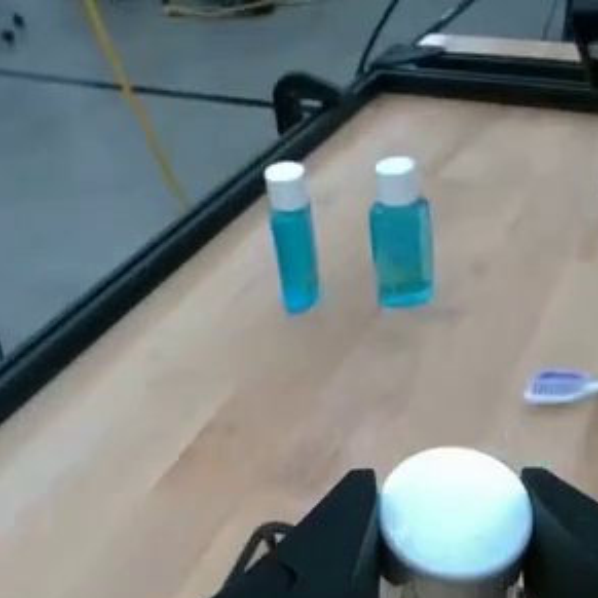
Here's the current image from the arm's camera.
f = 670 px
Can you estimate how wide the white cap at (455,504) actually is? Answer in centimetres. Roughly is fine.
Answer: 2
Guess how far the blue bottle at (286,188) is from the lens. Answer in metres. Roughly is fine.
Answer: 0.37
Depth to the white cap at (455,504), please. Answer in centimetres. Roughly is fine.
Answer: 9
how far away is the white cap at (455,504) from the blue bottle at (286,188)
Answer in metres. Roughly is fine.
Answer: 0.31
